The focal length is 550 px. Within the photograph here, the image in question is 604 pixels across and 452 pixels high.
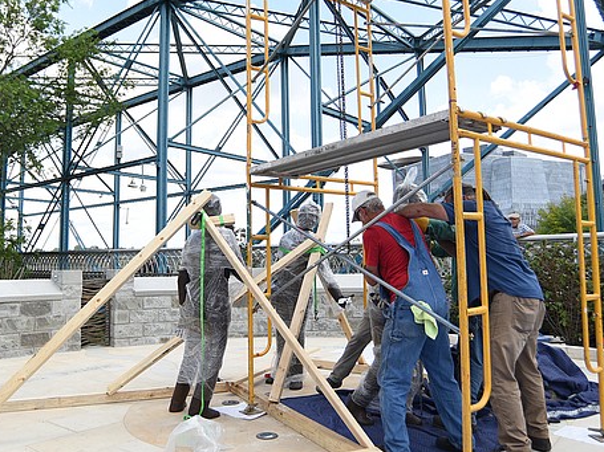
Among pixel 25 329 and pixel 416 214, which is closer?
pixel 416 214

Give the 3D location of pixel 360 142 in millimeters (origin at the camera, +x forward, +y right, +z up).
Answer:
(3895, 408, 592)

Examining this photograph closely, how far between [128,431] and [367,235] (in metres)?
2.41

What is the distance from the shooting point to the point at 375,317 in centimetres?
438

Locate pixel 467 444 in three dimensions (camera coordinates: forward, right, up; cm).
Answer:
(308, 89, -119)

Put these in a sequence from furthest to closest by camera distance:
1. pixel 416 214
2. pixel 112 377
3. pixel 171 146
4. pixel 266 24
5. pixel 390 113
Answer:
1. pixel 171 146
2. pixel 390 113
3. pixel 112 377
4. pixel 266 24
5. pixel 416 214

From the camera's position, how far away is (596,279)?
4.07m

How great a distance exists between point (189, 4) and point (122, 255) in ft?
21.3

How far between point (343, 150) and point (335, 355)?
4006 mm

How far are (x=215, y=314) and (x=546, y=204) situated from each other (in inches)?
1537

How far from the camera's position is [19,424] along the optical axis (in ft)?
14.7

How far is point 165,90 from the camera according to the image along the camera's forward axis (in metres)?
13.3

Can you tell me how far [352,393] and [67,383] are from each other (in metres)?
3.34

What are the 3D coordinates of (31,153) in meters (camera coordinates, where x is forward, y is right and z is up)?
(11.80, -5.95, 1.60)

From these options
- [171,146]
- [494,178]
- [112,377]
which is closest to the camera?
[112,377]

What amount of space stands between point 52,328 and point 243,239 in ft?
15.5

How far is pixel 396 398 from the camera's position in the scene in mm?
3539

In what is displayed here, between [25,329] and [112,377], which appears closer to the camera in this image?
[112,377]

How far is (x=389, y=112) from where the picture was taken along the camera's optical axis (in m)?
11.6

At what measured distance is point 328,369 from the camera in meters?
6.45

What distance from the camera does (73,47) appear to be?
41.0ft

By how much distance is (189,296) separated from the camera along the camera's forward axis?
4784mm

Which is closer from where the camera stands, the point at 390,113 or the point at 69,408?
the point at 69,408
